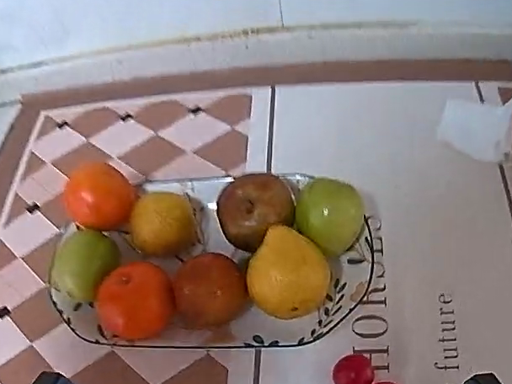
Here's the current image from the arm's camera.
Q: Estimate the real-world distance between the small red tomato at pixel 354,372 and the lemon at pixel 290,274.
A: 8.6 centimetres
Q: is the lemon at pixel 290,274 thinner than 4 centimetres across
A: no
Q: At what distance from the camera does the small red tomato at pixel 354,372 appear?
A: 36.2 centimetres
